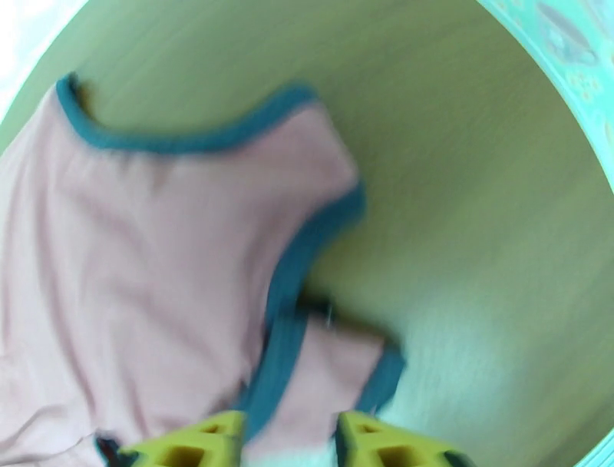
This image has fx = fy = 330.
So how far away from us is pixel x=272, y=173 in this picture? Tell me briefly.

Its depth is about 0.182 m.

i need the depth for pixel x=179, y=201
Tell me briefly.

0.196 m, roughly.

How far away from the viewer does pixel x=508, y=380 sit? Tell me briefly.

Around 0.158 m.

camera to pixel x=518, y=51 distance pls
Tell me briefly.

Maybe 0.142 m.

